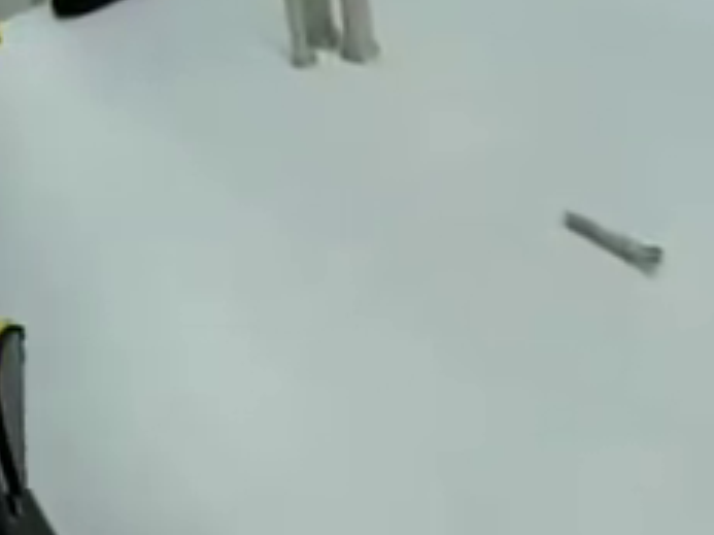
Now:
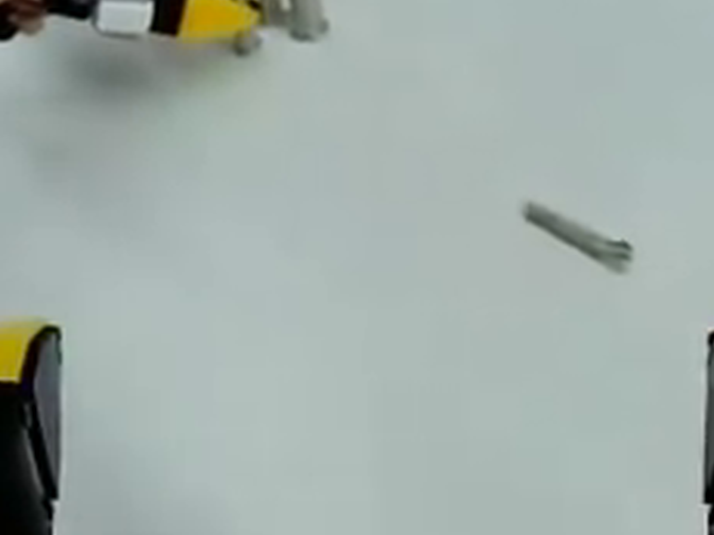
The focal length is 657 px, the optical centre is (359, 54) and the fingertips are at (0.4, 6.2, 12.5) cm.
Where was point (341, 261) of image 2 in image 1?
[393, 263]
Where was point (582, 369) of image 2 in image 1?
[617, 364]
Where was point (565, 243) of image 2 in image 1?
[602, 248]
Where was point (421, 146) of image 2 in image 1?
[466, 161]
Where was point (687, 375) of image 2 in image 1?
out of view
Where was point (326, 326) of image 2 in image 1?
[381, 322]
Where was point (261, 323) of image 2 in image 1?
[319, 318]
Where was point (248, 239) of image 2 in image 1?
[305, 242]
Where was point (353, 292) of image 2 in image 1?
[406, 291]
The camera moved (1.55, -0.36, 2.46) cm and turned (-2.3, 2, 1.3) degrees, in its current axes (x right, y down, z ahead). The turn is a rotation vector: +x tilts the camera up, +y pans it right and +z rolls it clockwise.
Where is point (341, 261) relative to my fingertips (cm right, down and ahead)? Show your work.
In image 1: (393, 263)
Lens distortion: too large to triangulate
Depth by eye ≈ 26.4 cm
Right of the camera ≈ -0.7 cm
Down from the camera ≈ 8.6 cm
Offset = (right, down, depth) - fingertips = (-0.7, 8.6, 26.4) - (0.4, 6.2, 12.5) = (-1.1, 2.4, 13.9) cm
Is that point where the fingertips would close? no
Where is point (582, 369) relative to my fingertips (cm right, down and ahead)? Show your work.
In image 1: (617, 364)
Lens distortion: too large to triangulate
Depth by eye ≈ 20.6 cm
Right of the camera ≈ 8.0 cm
Down from the camera ≈ 11.3 cm
Offset = (right, down, depth) - fingertips = (8.0, 11.3, 20.6) - (0.4, 6.2, 12.5) = (7.6, 5.1, 8.1) cm
Is that point where the fingertips would close? no
